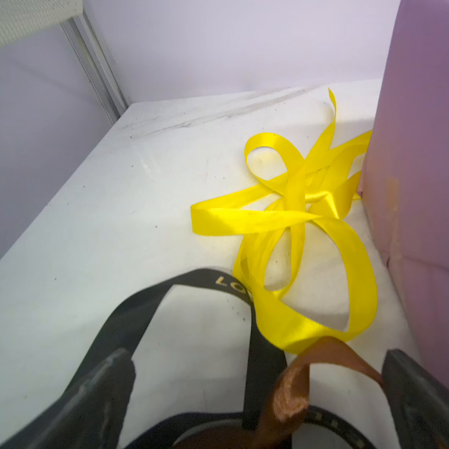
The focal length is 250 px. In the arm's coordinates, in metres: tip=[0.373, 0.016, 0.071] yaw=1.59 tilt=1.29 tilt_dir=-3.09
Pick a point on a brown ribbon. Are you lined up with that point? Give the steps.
Brown ribbon: pixel (283, 414)
Where the gripper would land, going straight down: (273, 399)
Gap right in the picture ≈ 0.006 m
Gap up in the picture ≈ -0.008 m
Picture right, in the arm's axes = (cos(yaw), sin(yaw)) = (cos(1.59), sin(1.59)) = (-0.019, 1.000)
Picture up, in the arm's axes = (-sin(yaw), cos(yaw)) = (-1.000, -0.019)
Move = gap right · picture right + gap up · picture up = 0.006 · (-0.019, 1.000) + (-0.008) · (-1.000, -0.019) = (0.008, 0.006) m
Target = tip + move = (0.373, 0.016) + (0.008, 0.006) = (0.381, 0.022) m
Length of the move = √(0.008² + 0.006²) = 0.010 m
Lined up (within 0.02 m)? 0.010 < 0.02, so yes
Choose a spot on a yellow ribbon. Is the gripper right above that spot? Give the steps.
Yellow ribbon: pixel (316, 181)
Where the gripper would land, going straight down: (273, 399)
Gap right in the picture ≈ 0.047 m
Gap up in the picture ≈ 0.159 m
Picture right, in the arm's axes = (cos(yaw), sin(yaw)) = (cos(1.59), sin(1.59)) = (-0.019, 1.000)
Picture up, in the arm's axes = (-sin(yaw), cos(yaw)) = (-1.000, -0.019)
Move = gap right · picture right + gap up · picture up = 0.047 · (-0.019, 1.000) + 0.159 · (-1.000, -0.019) = (-0.160, 0.044) m
Target = tip + move = (0.373, 0.016) + (-0.160, 0.044) = (0.213, 0.060) m
Length of the move = √((-0.160)² + 0.044²) = 0.166 m
Lined up (within 0.02 m)? 0.166 ≥ 0.02, so no
